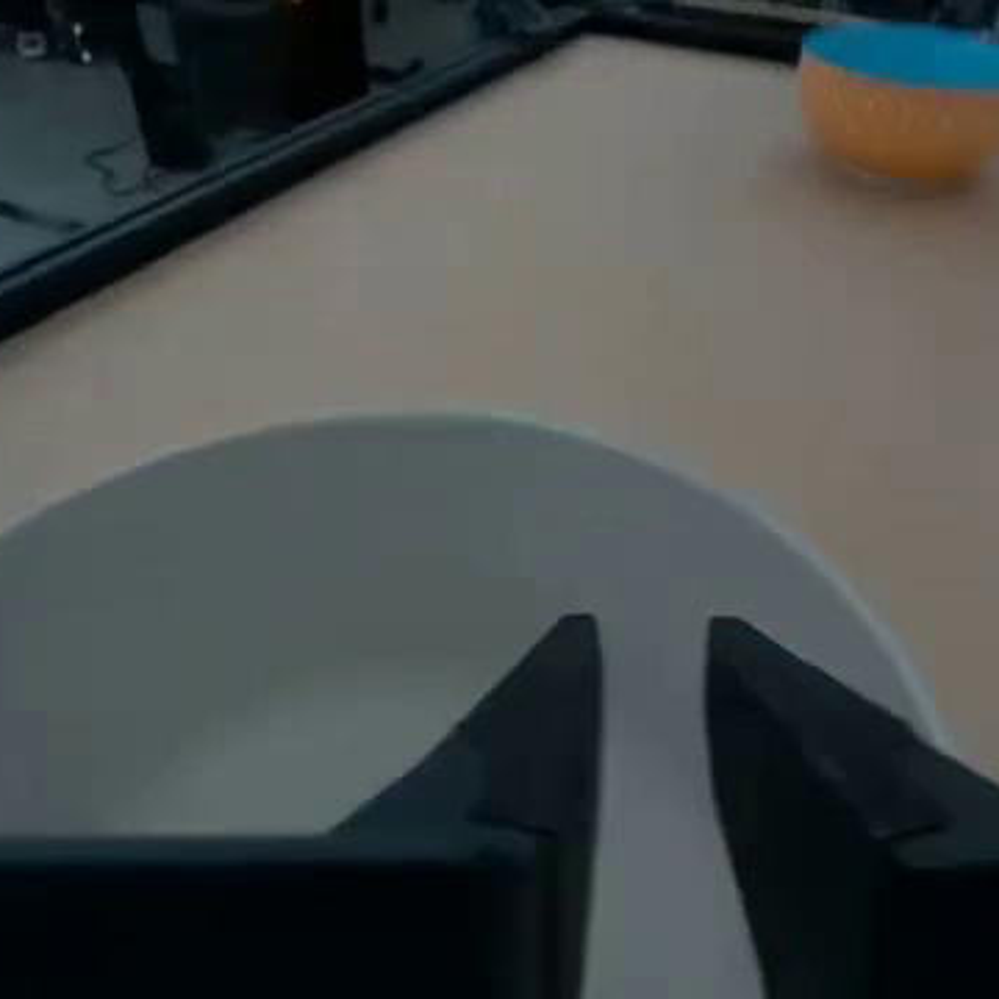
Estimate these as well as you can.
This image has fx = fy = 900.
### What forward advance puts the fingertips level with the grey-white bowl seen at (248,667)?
The grey-white bowl seen at (248,667): 80 mm.

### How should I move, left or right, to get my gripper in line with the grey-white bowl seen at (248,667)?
Pretty sure it's left.

